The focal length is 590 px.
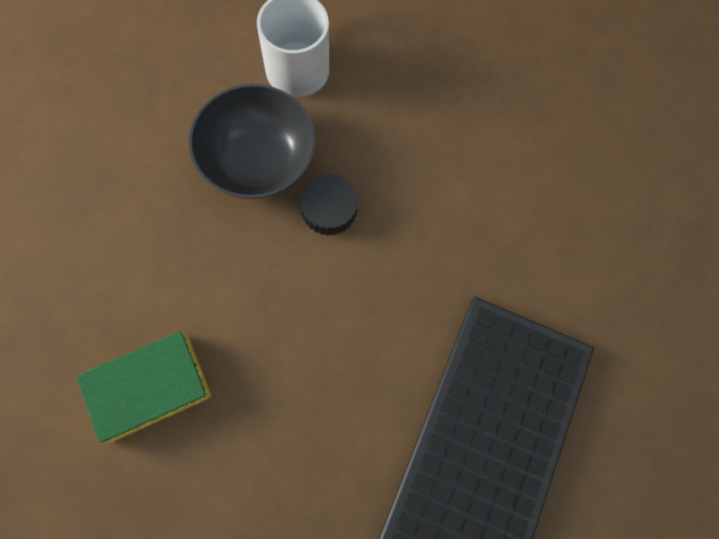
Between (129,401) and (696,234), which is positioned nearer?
(129,401)

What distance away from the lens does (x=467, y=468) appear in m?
0.558

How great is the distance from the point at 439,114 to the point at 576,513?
1.433 feet

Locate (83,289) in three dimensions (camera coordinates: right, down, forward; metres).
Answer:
(-0.280, 0.021, 0.601)

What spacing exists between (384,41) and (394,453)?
459 mm

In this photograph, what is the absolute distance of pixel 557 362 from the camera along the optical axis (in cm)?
58.5

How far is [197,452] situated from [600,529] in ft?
1.279

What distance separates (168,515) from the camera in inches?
21.64

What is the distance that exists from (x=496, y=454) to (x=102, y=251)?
442 millimetres

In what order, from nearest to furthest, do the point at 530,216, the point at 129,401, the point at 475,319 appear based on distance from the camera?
the point at 129,401 < the point at 475,319 < the point at 530,216

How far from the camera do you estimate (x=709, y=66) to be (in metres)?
0.702

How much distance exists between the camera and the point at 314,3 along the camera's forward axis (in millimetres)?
610

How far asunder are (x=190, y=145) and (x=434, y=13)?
1.093 feet

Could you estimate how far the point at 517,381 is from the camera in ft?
1.907

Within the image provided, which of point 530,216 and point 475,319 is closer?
point 475,319

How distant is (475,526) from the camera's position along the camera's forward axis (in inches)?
21.34

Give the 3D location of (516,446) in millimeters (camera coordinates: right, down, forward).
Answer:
(149, 169, 565)

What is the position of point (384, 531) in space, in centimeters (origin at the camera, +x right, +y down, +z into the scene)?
(2.3, 23.9, 54.2)

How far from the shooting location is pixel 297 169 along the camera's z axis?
0.626m

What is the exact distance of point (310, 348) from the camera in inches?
23.45

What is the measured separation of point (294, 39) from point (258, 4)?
0.070 m

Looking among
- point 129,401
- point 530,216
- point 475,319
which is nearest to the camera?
point 129,401

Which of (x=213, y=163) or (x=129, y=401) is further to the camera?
(x=213, y=163)
